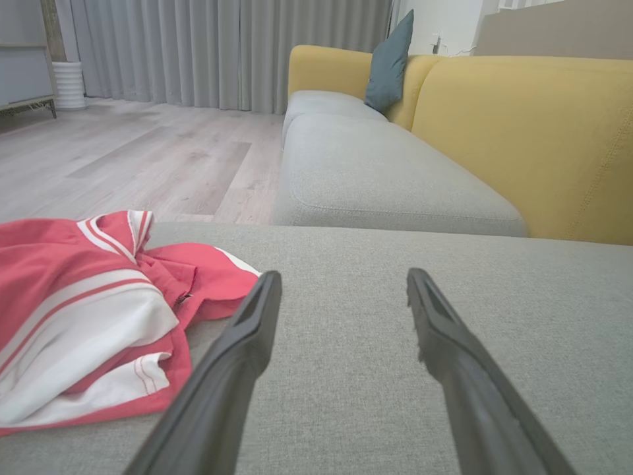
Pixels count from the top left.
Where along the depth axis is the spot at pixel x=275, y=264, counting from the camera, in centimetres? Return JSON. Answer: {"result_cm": 37.1}
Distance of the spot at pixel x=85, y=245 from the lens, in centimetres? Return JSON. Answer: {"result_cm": 26.9}
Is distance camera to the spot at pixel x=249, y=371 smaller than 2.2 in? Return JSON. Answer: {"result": false}
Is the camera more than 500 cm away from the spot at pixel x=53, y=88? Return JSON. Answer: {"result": false}
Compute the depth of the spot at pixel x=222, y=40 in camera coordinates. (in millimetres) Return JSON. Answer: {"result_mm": 3339}
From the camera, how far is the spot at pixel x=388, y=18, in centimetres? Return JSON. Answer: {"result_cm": 330.9}
